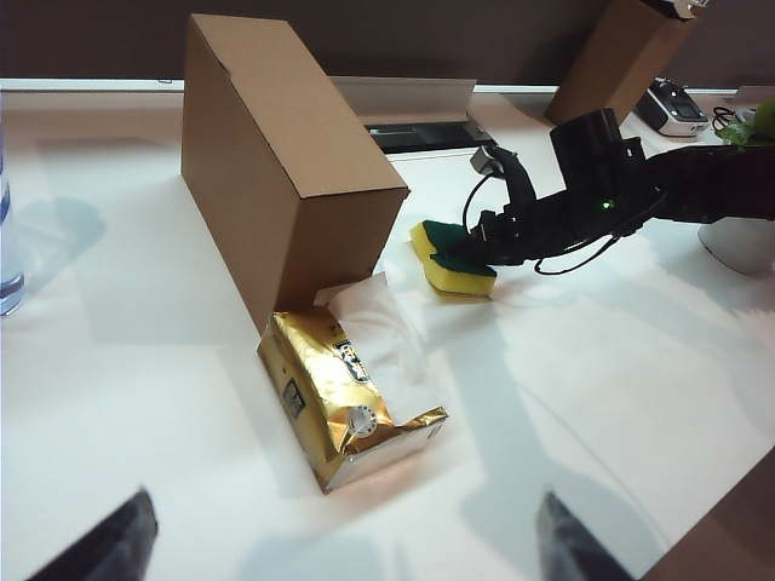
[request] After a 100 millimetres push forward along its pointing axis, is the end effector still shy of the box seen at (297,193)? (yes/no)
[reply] yes
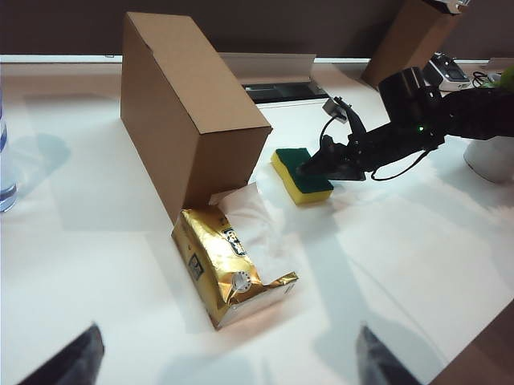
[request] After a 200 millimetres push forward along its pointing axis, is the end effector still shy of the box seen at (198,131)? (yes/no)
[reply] yes
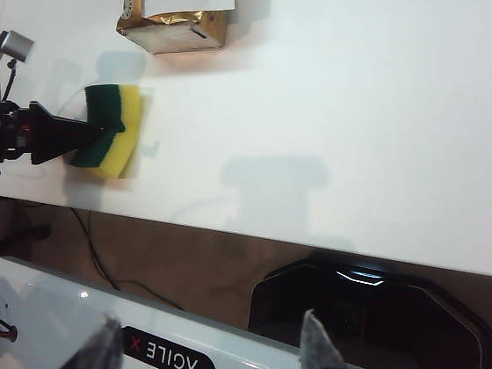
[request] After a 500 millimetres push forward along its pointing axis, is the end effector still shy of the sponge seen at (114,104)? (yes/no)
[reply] no
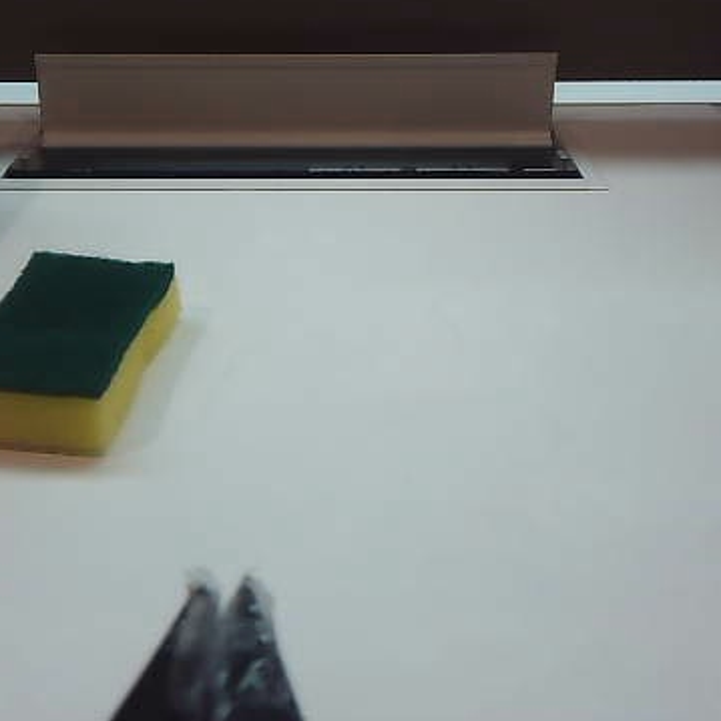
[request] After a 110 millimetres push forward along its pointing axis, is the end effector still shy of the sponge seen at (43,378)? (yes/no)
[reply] yes
